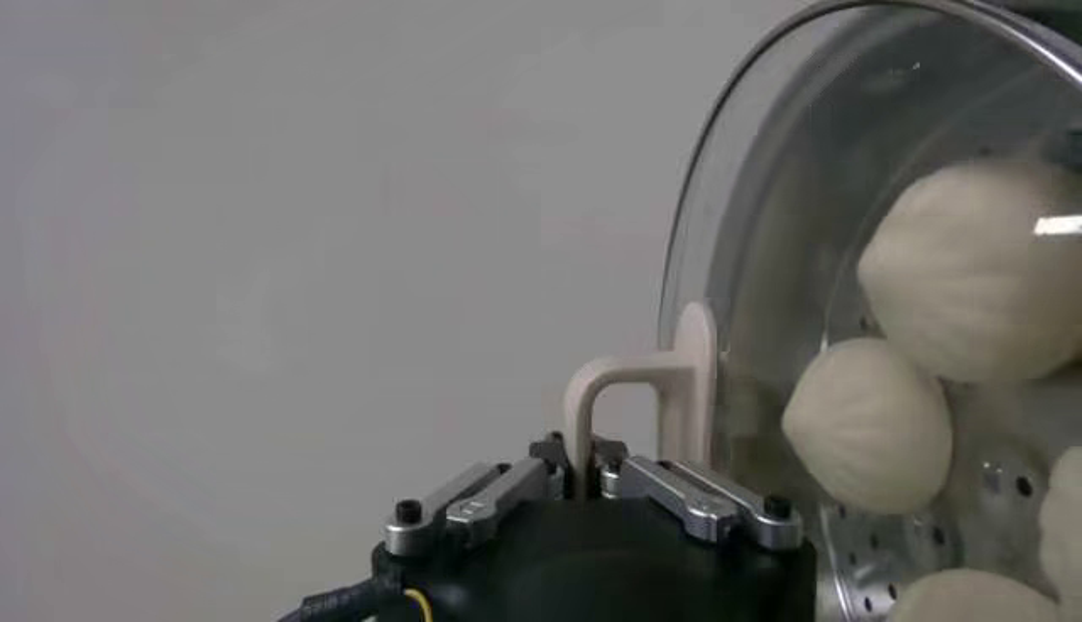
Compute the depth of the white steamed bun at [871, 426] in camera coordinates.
9.0 inches
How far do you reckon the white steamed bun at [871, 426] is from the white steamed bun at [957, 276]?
2.8 inches
